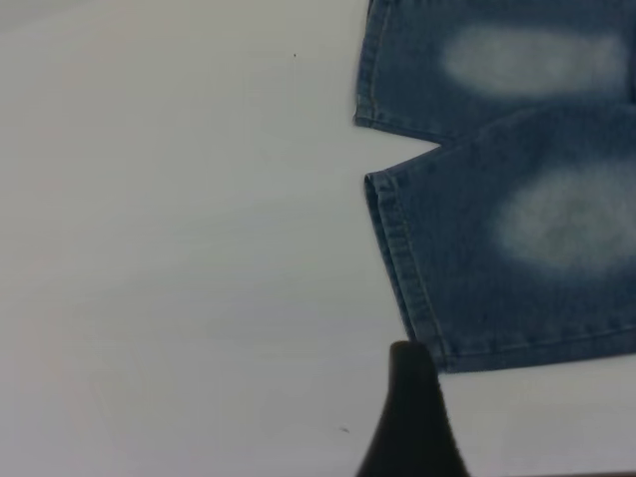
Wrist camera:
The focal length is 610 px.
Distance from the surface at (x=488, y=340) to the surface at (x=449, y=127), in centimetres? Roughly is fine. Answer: Approximately 17 cm.
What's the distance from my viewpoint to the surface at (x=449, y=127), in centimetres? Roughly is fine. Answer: That's 50 cm.
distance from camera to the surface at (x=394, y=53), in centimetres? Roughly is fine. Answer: That's 52 cm.
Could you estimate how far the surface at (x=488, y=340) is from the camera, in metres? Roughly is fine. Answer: 0.43 m or so.
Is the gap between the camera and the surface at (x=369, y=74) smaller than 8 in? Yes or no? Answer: no
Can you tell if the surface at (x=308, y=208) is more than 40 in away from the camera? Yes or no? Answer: no
